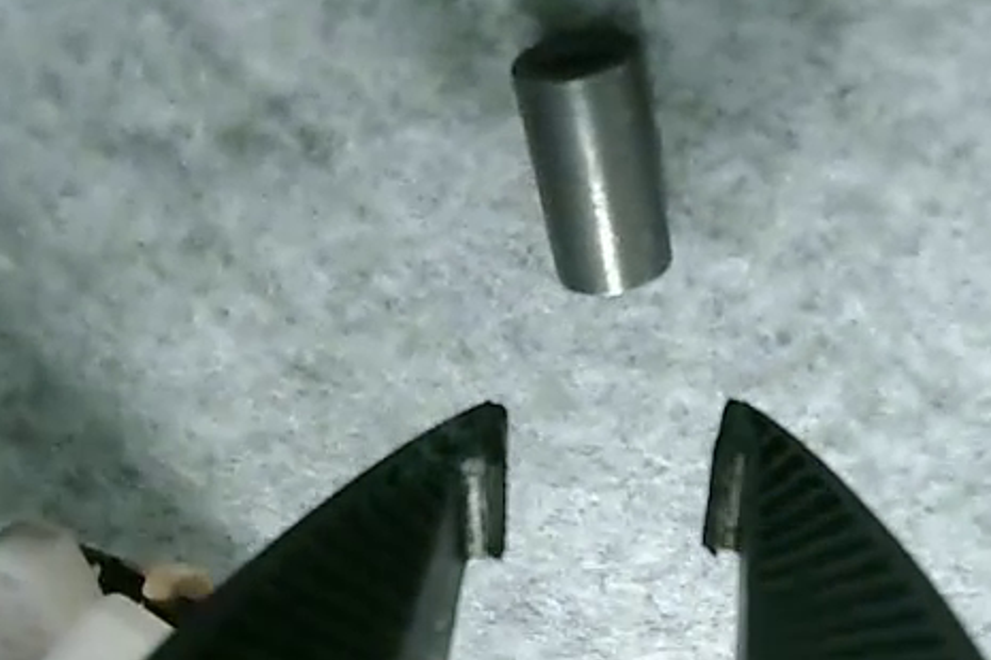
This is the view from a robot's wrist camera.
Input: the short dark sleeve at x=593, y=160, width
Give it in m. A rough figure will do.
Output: Side to side, the width of the short dark sleeve at x=593, y=160 is about 0.02 m.
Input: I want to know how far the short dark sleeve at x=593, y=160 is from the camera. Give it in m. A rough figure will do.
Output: Relative to the camera, the short dark sleeve at x=593, y=160 sits at a depth of 0.13 m.
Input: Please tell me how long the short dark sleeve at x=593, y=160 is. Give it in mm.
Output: At full length, the short dark sleeve at x=593, y=160 measures close to 38 mm.
